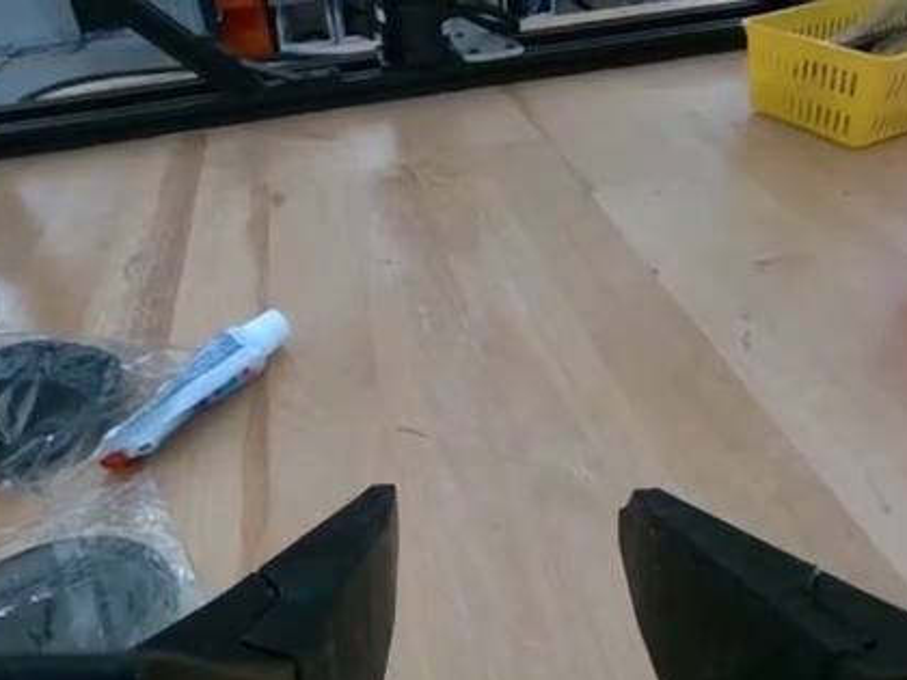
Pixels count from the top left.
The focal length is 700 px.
[INFO] fingertip distance (the red cap @ x=119, y=458): 20 cm
